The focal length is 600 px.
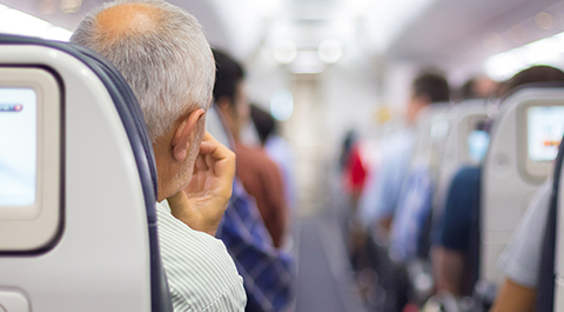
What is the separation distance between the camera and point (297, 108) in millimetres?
12978

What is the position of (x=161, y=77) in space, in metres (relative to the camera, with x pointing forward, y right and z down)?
(1.21, -0.24, -0.16)

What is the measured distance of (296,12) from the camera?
10.0 m

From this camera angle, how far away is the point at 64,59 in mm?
926

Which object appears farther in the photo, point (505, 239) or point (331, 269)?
point (331, 269)

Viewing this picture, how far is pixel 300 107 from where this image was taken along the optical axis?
13.0m

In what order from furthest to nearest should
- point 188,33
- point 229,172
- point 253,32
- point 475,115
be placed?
point 253,32, point 475,115, point 229,172, point 188,33

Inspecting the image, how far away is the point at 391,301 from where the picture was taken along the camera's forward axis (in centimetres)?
423

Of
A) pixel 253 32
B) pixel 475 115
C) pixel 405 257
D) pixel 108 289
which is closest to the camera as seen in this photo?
pixel 108 289

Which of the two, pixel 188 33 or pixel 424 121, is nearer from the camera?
pixel 188 33

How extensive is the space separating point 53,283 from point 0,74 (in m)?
0.33

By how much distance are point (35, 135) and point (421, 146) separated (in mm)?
3420

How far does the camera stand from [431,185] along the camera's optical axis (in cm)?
349

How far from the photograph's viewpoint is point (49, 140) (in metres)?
0.93

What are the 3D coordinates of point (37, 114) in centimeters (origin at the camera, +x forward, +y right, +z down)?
(93, -37, -6)

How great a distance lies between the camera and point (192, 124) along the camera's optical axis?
1.24m

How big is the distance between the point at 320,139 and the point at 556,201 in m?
11.3

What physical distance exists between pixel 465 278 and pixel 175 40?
88.0 inches

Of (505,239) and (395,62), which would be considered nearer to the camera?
(505,239)

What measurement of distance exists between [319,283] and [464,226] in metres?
4.22

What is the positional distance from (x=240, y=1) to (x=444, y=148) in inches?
169

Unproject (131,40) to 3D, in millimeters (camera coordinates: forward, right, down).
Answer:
(1210, -297, -227)

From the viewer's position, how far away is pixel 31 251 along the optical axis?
941mm
